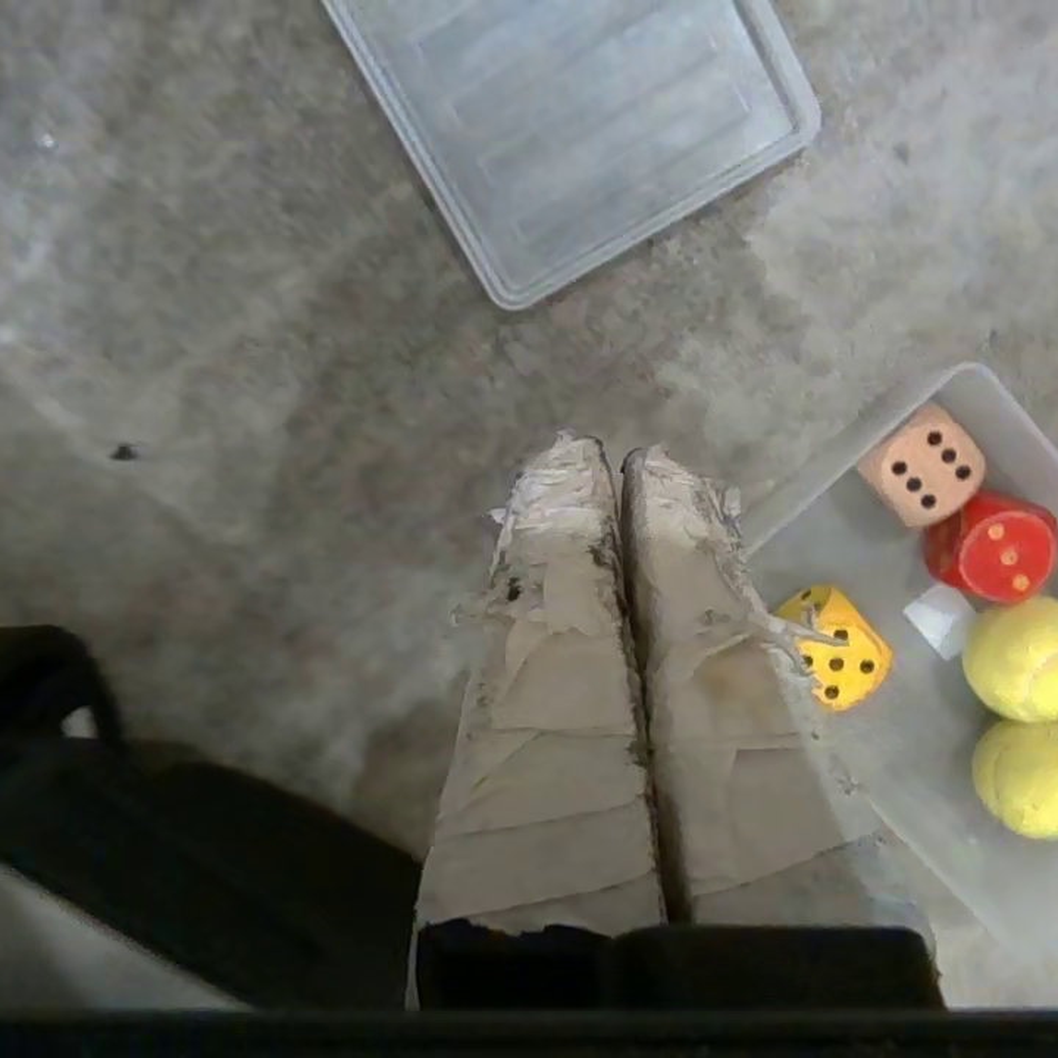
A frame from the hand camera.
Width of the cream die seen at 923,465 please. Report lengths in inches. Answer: About 1.9 in, judging by the image.
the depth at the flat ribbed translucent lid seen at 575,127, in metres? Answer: About 0.465 m.
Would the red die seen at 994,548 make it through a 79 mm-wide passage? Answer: Yep.
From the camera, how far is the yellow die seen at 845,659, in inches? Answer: Close to 18.5 in.
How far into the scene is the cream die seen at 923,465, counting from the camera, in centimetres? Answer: I'd estimate 44.5 cm.
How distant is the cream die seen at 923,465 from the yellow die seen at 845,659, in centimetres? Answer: Somewhere around 10.2 cm.
